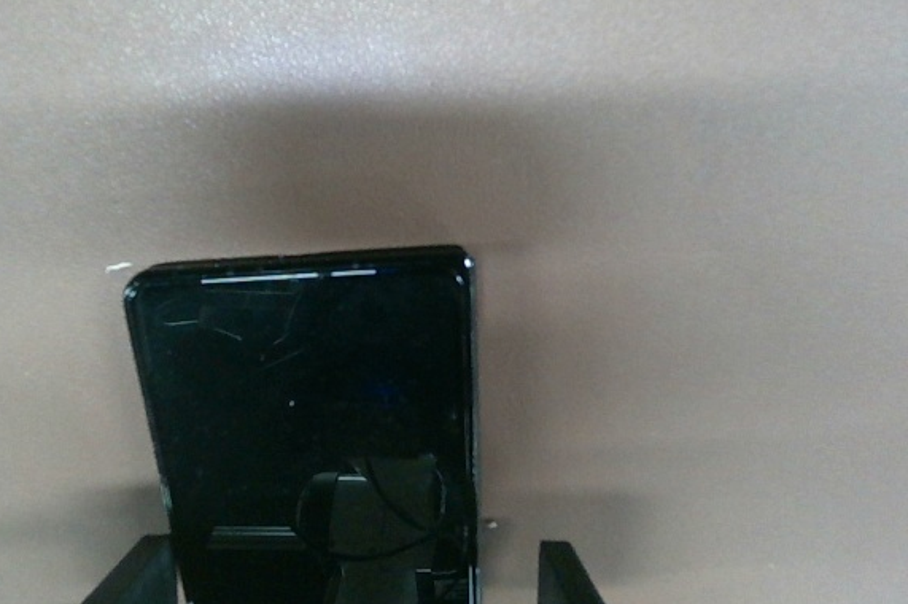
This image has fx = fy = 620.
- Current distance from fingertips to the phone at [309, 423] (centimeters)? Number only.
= 5.4
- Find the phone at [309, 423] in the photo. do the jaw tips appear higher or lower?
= lower
